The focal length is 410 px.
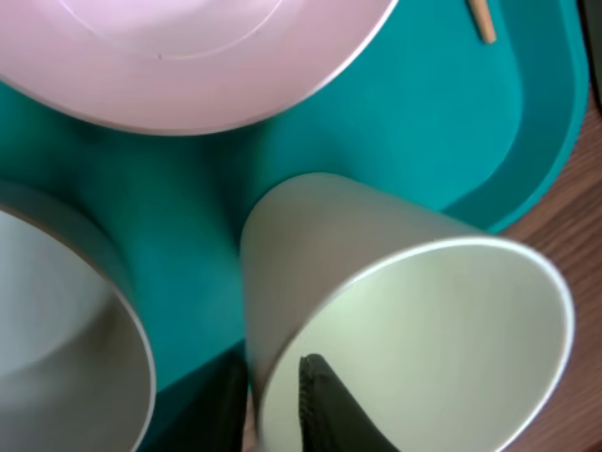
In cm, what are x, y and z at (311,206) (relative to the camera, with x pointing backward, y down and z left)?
(-11.8, -0.6, -0.3)

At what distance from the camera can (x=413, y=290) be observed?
14.1 centimetres

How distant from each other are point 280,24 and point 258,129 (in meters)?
0.037

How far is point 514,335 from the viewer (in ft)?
0.371

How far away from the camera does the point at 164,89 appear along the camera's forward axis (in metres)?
0.113

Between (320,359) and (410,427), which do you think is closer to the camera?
(320,359)

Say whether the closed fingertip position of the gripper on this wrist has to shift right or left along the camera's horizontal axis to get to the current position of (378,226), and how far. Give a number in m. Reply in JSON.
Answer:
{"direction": "right", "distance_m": 0.024}

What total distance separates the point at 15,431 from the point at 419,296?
0.159 m

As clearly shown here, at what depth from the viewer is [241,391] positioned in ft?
0.264

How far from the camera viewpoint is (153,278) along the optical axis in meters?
0.158

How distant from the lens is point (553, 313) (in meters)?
0.101

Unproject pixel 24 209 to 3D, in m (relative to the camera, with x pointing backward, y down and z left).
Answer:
(-0.105, -0.005, 0.075)

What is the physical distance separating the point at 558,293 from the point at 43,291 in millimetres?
161

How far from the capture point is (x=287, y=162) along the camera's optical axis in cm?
15.5

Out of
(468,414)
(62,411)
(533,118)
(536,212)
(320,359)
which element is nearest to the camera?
(320,359)

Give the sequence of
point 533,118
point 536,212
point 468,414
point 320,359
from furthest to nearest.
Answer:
point 536,212 > point 533,118 > point 468,414 > point 320,359

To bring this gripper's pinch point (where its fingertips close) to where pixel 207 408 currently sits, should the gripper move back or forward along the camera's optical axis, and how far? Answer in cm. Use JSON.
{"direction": "back", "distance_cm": 3.0}

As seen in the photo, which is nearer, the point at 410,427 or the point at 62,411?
the point at 410,427

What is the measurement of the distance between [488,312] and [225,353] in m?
0.110

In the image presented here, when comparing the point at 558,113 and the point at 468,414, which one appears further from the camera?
the point at 558,113

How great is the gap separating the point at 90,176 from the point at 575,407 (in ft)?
0.986

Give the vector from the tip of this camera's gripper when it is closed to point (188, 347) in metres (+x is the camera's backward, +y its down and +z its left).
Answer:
(-0.078, 0.018, 0.041)

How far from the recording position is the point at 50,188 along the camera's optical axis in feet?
0.448

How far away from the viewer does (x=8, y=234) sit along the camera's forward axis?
13.4 cm

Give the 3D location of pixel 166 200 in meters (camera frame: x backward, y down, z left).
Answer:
(-0.148, -0.010, 0.050)

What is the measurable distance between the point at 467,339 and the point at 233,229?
9.0 centimetres

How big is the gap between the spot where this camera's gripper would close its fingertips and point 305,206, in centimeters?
4.8
